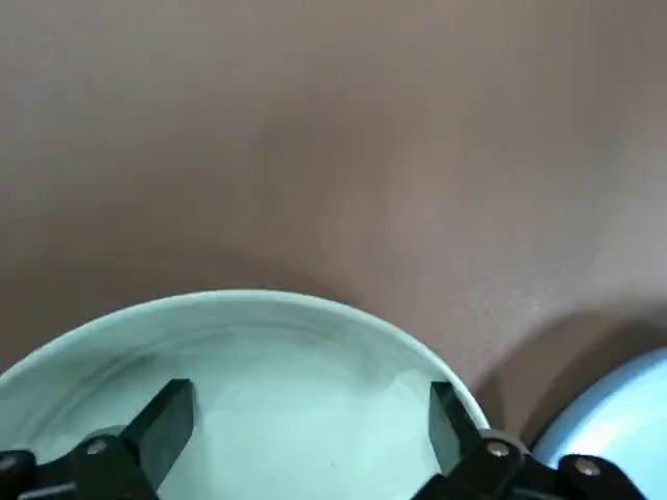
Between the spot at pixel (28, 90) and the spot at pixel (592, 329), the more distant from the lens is the spot at pixel (592, 329).
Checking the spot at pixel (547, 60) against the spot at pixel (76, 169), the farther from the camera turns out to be the spot at pixel (547, 60).
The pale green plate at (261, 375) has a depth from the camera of 5.7 inches.
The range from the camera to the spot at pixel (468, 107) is 5.9 inches.
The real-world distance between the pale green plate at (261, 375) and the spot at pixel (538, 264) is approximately 4.7 inches.
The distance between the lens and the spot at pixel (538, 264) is 6.6 inches.
